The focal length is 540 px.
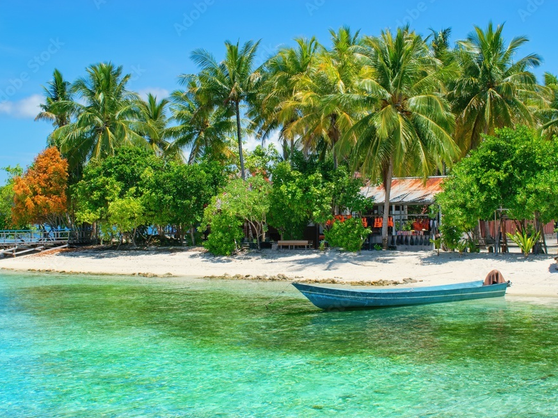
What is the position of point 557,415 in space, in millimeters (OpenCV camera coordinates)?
(3972, 2941, 7650)

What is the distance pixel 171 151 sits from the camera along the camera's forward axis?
35655 mm

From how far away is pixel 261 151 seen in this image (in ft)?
114

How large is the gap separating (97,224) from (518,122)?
26614 mm

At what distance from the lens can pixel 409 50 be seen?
23.6 meters

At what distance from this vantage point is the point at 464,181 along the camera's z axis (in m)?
21.8

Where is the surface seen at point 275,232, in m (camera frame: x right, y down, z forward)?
(-0.21, 1.36, 31.15)

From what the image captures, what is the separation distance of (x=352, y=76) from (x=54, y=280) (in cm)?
1711

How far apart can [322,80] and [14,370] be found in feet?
65.5

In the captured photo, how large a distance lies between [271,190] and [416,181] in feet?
28.7

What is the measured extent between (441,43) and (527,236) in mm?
18776

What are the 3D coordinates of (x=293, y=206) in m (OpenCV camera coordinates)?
(0.69, -0.14, 25.60)

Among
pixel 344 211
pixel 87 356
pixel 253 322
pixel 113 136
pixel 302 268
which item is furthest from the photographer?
pixel 113 136

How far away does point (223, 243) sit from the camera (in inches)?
1062

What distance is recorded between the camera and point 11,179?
40.6 metres

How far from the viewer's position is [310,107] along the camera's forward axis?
2678cm

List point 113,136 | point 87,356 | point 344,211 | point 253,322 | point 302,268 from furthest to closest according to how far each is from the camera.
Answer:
point 113,136, point 344,211, point 302,268, point 253,322, point 87,356

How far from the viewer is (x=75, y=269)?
28.0 m

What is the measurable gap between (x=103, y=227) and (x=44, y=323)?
17190mm

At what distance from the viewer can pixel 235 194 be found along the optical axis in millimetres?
26615

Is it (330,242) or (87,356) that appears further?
(330,242)

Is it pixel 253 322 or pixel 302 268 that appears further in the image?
pixel 302 268

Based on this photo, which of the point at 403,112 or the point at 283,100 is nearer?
the point at 403,112
